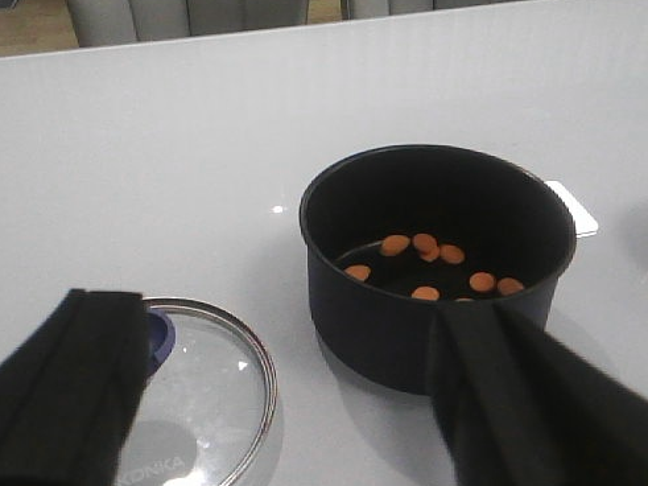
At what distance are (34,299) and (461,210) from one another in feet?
1.054

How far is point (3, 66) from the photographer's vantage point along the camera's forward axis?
793mm

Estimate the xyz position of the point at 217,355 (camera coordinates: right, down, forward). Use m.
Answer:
(-0.071, 0.074, 0.433)

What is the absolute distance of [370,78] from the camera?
2.494ft

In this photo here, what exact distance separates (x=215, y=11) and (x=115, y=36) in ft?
0.685

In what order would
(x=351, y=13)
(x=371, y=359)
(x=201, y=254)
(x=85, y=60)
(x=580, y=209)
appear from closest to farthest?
1. (x=371, y=359)
2. (x=201, y=254)
3. (x=580, y=209)
4. (x=85, y=60)
5. (x=351, y=13)

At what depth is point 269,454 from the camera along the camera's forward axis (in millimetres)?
381

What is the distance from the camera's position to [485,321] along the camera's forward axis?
98 mm

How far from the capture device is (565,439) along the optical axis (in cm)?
7.7

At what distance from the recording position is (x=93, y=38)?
115.3 centimetres

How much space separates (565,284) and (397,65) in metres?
0.402

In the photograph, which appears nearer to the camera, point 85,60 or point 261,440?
point 261,440

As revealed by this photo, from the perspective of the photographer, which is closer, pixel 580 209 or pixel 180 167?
pixel 580 209

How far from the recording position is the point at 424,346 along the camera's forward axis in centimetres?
37.5

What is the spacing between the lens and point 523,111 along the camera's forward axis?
0.692 m

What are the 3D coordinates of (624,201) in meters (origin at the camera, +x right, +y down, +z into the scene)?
(0.253, -0.036, 0.561)

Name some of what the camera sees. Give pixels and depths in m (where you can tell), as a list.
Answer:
- glass lid [198,387]
- blue knob [161,333]: 0.379 m

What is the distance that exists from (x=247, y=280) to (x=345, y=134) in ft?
0.776
